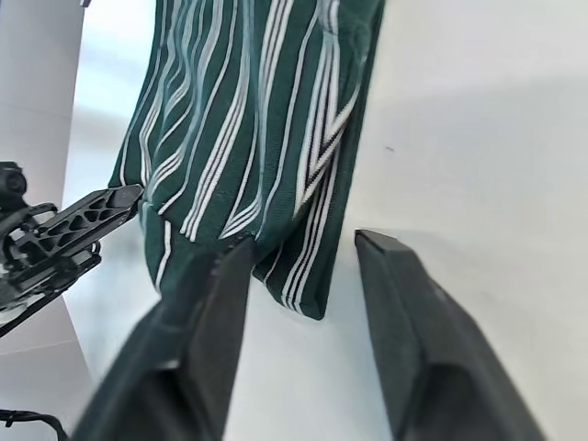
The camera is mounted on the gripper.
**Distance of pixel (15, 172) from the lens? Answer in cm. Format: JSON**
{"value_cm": 20.0}

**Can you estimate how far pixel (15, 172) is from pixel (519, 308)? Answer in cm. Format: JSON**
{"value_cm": 29.9}

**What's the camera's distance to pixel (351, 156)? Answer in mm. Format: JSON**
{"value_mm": 100}

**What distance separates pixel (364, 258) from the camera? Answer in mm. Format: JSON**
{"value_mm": 90}

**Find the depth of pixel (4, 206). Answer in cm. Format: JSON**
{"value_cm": 19.3}

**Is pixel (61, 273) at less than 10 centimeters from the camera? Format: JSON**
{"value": false}

